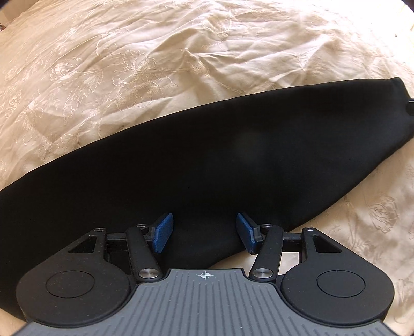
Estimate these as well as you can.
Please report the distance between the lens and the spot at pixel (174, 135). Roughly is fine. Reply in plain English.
Measured from the camera, the spot at pixel (174, 135) is 144 millimetres away.
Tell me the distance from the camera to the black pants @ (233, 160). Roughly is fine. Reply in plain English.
Seen from the camera, the black pants @ (233, 160) lie at a depth of 141 millimetres.
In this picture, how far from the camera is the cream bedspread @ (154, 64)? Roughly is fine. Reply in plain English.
The estimated depth of the cream bedspread @ (154, 64) from the camera is 180 millimetres.
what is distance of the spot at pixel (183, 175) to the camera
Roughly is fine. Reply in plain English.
Relative to the camera, the spot at pixel (183, 175) sits at a depth of 138 millimetres.
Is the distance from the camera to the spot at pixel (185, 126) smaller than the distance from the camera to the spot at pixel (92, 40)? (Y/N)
Y
